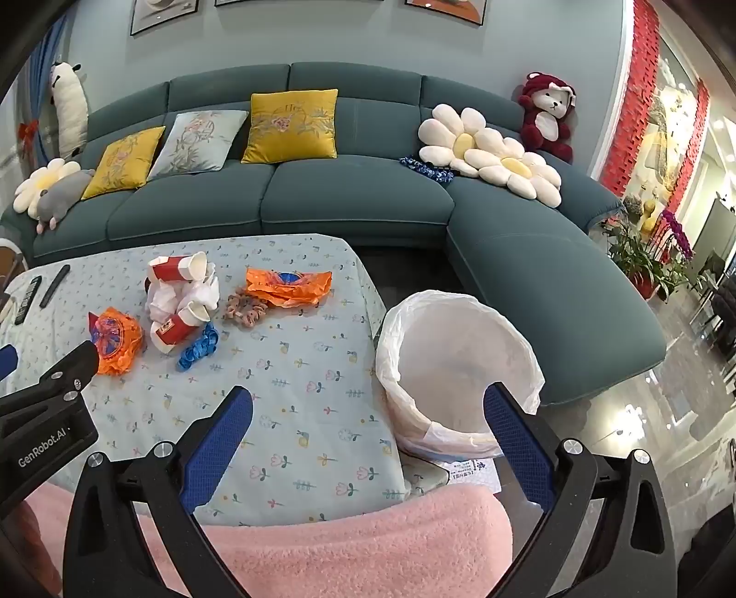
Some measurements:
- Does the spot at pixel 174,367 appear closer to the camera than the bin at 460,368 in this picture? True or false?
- True
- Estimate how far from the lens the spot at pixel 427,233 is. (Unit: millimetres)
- 1035 millimetres
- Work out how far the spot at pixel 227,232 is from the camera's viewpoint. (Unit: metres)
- 0.886 metres
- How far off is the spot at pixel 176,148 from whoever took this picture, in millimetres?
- 907 millimetres
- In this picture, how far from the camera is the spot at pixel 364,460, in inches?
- 11.5 inches
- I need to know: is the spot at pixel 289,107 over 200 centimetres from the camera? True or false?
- False
